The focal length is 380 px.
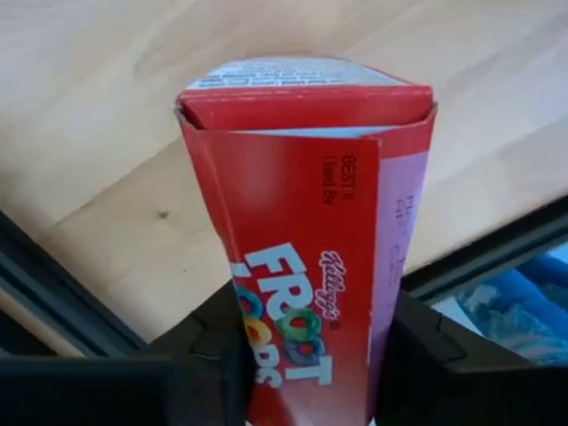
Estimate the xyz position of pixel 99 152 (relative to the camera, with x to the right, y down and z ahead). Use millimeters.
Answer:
(-91, -30, 186)

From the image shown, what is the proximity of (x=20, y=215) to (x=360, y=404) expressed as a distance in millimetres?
203

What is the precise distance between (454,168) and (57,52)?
200mm

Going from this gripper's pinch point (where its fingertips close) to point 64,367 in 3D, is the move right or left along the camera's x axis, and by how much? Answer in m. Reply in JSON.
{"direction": "left", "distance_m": 0.026}

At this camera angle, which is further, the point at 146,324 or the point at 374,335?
the point at 146,324

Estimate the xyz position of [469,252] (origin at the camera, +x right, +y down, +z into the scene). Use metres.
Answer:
(0.110, 0.024, 0.232)

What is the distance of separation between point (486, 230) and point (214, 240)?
0.514 ft

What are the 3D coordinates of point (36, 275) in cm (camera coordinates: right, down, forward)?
(-13.6, 3.4, 20.2)

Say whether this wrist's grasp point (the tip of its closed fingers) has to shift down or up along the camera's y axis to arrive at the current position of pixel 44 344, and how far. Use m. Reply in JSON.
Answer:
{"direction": "down", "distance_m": 0.062}

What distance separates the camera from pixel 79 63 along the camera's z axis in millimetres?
167

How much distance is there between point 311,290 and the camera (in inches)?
2.56

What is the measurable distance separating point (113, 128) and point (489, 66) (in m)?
0.180

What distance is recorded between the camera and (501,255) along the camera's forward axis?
0.756ft

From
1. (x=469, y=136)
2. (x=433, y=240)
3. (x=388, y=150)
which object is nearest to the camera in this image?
(x=388, y=150)

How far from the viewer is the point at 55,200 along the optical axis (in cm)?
19.6

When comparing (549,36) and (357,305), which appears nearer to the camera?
(357,305)

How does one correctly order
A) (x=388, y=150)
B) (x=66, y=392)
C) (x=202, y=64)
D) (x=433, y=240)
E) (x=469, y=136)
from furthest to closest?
1. (x=433, y=240)
2. (x=469, y=136)
3. (x=202, y=64)
4. (x=388, y=150)
5. (x=66, y=392)

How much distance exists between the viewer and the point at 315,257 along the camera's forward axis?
0.206 feet

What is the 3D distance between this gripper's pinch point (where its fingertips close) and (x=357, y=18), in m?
0.123

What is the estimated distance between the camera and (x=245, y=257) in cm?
6.3

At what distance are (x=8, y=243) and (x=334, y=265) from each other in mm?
202

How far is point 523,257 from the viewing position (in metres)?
0.232

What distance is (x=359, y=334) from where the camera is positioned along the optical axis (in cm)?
6.9

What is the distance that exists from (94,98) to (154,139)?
0.032 m

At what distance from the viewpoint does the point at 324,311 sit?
2.63 inches

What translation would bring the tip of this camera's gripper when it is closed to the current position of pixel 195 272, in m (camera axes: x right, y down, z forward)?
(-0.057, 0.015, 0.114)

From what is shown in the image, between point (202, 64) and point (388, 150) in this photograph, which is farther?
point (202, 64)
